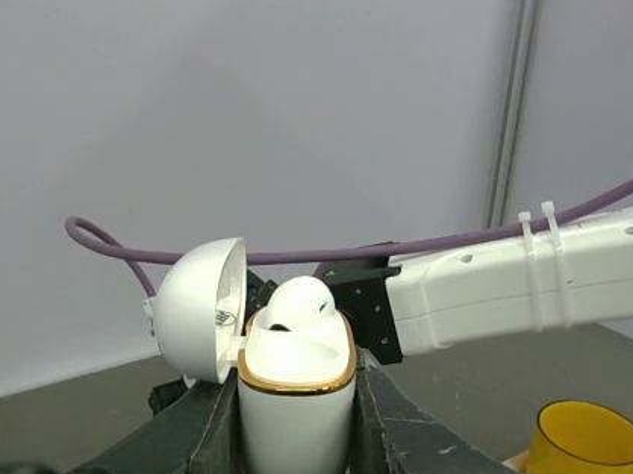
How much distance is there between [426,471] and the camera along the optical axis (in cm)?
7.4

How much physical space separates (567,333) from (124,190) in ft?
2.101

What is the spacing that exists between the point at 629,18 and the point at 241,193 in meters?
0.590

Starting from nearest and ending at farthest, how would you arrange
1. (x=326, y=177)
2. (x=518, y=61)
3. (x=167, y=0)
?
(x=167, y=0) < (x=326, y=177) < (x=518, y=61)

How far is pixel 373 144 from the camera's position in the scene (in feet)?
2.986

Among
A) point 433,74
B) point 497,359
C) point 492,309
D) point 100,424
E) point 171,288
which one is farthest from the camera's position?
point 433,74

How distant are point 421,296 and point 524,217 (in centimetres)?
7.7

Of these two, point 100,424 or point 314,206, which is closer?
point 100,424

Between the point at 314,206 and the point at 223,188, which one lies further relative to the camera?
the point at 314,206

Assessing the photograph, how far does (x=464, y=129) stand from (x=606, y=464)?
651 millimetres

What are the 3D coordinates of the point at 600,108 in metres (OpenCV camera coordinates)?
(0.422, -0.190, 0.910)

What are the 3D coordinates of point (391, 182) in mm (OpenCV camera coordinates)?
(118, -85, 953)

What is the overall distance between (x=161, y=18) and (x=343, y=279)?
47.0 centimetres

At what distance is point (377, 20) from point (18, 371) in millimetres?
665

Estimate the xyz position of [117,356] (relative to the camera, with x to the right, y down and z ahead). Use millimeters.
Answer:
(-266, 159, 769)

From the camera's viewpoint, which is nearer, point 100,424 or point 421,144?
point 100,424

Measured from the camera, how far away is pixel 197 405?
0.332 ft

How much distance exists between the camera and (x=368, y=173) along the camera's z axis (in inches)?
36.29

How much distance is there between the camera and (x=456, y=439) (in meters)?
0.088

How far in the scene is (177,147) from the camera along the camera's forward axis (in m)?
0.739

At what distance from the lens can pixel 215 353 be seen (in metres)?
0.106

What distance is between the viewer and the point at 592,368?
2.506ft

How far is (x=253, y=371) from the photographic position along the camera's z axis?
0.108m
